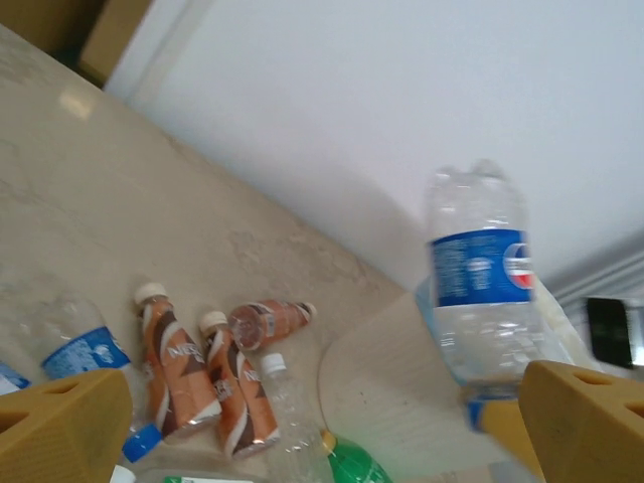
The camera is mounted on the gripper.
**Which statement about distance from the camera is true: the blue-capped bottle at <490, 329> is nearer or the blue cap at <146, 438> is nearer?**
the blue-capped bottle is nearer

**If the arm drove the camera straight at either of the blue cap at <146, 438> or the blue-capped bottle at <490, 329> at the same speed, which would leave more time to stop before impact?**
the blue cap

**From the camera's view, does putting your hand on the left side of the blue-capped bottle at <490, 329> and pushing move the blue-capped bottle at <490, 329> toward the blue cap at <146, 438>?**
no

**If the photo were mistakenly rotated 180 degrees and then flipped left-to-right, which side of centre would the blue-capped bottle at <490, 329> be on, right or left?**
right

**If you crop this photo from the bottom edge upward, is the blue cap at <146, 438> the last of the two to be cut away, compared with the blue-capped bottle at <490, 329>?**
no

